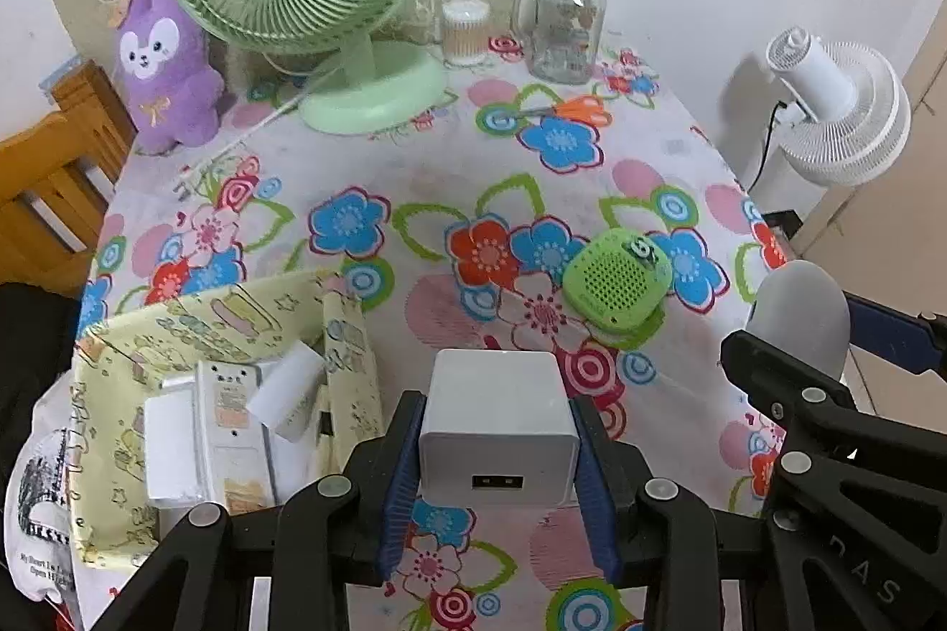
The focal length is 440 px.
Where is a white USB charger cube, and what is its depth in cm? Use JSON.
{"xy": [497, 426], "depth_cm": 10.1}
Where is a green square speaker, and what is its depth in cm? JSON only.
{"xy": [618, 277], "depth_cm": 33.5}
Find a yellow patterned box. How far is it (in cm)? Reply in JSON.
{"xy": [128, 362], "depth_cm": 23.4}
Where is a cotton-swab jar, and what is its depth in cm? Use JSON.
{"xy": [464, 31], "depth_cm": 44.8}
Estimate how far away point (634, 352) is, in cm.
31.2
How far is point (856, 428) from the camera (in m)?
0.072
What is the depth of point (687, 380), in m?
0.301
